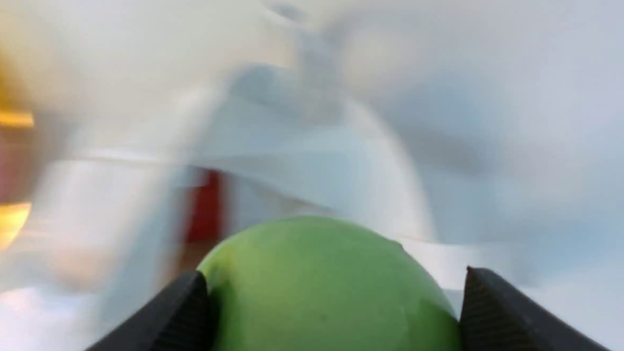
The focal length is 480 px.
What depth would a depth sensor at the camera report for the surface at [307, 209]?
Approximately 0.32 metres.

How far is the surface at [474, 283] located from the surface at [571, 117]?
Approximately 0.28 metres.

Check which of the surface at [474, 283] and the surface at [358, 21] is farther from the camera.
The surface at [358, 21].

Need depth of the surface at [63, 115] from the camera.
Approximately 0.34 metres.

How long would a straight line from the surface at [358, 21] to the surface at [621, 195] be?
Approximately 0.23 metres.

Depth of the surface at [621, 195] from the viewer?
Approximately 0.35 metres.

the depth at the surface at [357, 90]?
Approximately 0.35 metres.

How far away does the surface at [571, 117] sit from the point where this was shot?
Approximately 0.35 metres.

